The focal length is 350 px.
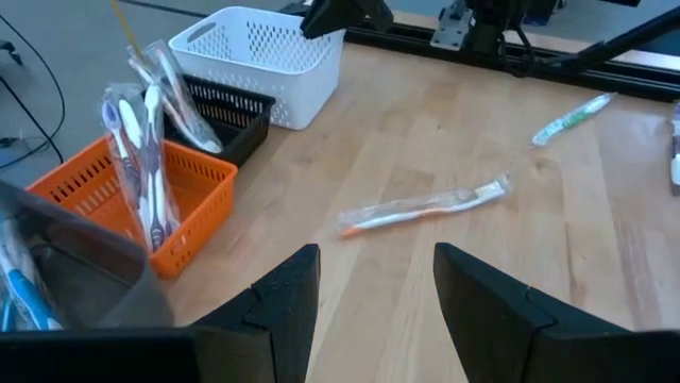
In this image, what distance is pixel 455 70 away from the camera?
1.821 ft

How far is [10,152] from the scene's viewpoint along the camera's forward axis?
5.460 ft

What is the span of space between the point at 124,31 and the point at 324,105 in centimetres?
287.4

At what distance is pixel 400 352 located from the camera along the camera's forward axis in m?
0.261

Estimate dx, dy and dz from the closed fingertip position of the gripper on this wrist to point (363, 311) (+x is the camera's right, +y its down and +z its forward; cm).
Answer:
(0.7, 7.7, 17.4)

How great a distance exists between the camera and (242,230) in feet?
1.103

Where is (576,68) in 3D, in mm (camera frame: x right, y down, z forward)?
(357, -193, 521)

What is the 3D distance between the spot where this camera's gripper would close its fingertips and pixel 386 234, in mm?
229

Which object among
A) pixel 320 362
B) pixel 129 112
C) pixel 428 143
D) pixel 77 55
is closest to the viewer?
pixel 320 362

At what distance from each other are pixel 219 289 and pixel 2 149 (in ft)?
6.964

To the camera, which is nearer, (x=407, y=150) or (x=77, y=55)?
(x=407, y=150)

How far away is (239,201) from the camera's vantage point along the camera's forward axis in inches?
14.22

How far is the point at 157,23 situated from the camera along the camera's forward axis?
8.776 ft

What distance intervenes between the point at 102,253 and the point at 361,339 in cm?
22.8

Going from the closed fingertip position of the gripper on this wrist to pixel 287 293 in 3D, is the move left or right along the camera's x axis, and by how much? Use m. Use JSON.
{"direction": "left", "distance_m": 0.022}

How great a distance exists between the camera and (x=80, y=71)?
217.9 centimetres

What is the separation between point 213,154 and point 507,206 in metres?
0.309

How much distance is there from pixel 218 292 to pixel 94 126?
6.554 ft

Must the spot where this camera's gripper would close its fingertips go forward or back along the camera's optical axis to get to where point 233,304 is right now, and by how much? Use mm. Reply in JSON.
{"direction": "back", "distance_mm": 43}

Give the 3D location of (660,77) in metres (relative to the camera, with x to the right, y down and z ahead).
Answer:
(0.490, -0.182, 0.527)

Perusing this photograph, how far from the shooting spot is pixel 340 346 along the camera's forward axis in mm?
264

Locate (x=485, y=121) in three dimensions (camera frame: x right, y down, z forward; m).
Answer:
(0.193, -0.099, 0.465)

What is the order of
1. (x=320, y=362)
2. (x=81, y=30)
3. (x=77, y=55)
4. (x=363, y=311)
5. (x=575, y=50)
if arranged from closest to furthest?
(x=320, y=362) < (x=363, y=311) < (x=575, y=50) < (x=77, y=55) < (x=81, y=30)

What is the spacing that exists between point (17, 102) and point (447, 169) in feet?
8.418

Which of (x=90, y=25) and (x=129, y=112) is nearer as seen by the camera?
(x=129, y=112)

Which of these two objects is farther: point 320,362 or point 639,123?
point 639,123

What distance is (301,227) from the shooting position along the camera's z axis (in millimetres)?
341
